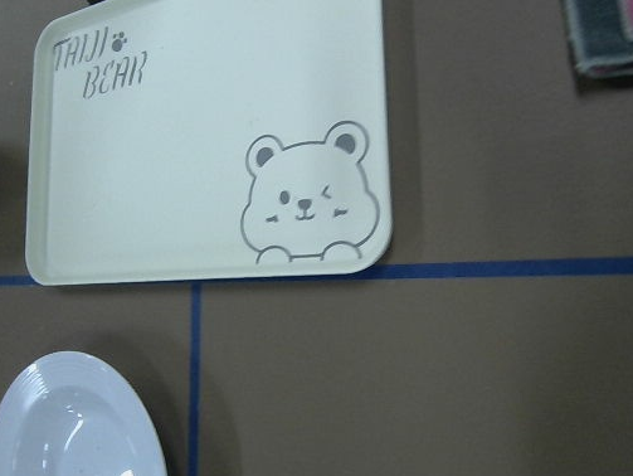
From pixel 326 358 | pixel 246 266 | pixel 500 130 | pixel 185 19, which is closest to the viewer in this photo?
pixel 500 130

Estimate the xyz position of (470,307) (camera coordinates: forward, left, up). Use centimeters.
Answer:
(36.1, -9.6, -4.3)

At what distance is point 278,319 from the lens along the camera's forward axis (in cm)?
43.0

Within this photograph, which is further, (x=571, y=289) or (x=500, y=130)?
(x=500, y=130)

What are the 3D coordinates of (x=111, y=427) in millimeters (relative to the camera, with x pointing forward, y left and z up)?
(490, 173, -160)

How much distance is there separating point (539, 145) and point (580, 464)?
184mm

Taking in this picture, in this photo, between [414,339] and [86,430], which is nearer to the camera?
[414,339]

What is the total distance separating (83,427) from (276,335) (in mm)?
212

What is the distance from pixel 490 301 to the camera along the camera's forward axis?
0.356m

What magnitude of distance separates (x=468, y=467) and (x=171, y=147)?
1.111ft

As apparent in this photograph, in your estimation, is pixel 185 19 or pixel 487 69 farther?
pixel 185 19

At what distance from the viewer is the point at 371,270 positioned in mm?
397

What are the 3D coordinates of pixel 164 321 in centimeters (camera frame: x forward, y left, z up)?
(48.4, 12.7, -7.0)

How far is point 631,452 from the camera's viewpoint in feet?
1.022

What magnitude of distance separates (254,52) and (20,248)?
0.322 metres

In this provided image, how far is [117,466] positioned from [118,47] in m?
0.374

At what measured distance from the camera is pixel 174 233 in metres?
0.485

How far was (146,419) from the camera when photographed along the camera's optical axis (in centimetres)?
43.8

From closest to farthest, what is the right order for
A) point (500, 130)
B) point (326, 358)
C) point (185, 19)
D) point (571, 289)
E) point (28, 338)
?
point (571, 289)
point (500, 130)
point (326, 358)
point (185, 19)
point (28, 338)

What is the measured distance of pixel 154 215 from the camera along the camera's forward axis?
49.9 cm

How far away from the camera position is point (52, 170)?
57.1cm

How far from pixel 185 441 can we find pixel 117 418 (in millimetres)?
66

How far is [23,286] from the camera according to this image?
580 millimetres
